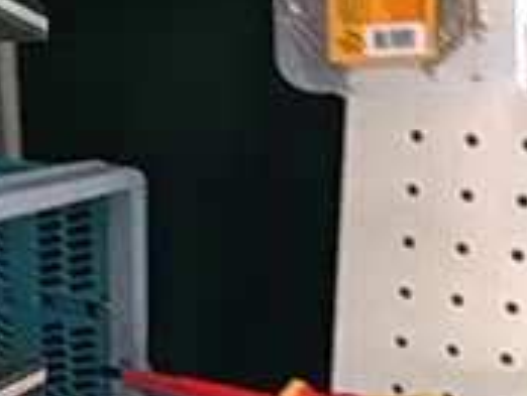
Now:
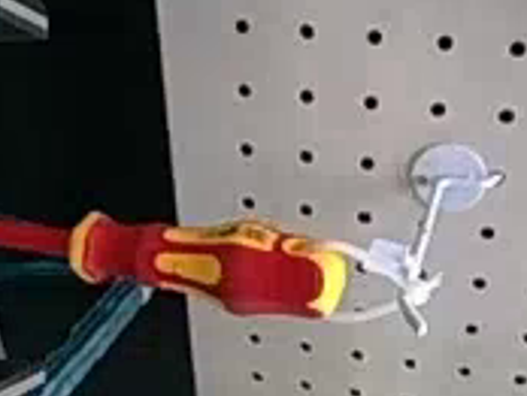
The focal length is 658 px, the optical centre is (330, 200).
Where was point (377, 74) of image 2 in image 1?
[519, 284]
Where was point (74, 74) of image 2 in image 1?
[250, 272]
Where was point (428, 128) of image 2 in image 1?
out of view
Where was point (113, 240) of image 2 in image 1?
out of view
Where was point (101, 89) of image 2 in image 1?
[271, 285]
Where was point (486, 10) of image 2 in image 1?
out of view
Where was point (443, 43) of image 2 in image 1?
out of view
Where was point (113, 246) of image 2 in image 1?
out of view
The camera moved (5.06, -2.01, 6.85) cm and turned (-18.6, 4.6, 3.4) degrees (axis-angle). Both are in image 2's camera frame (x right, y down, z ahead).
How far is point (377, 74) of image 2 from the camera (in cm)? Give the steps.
In image 1: (519, 284)
Lens distortion: small
Corrected for the turn = (519, 284) rotated by (18.6, -4.6, -3.4) degrees = (463, 59)
Shift in x = 463 - 377 = 86 px
Pixels from centre = 463 - 330 = 133 px
Depth = (focal length · move right - pixels from centre · move ahead) / shift = (658 · 5.06 - 133 · 6.85) / 86 = (3329.48 - 911.05) / 86 = 2418.43 / 86 = 28.1 cm
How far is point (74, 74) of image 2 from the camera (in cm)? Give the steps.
In image 1: (250, 272)
Lens distortion: small
Corrected for the turn = (250, 272) rotated by (18.6, -4.6, -3.4) degrees = (192, 62)
Shift in x = 192 - 74 = 118 px
Pixels from centre = 192 - 330 = -138 px
Depth = (focal length · move right - pixels from centre · move ahead) / shift = (658 · 5.06 - (-138) · 6.85) / 118 = (3329.48 - (-945.3)) / 118 = 4274.78 / 118 = 36.2 cm
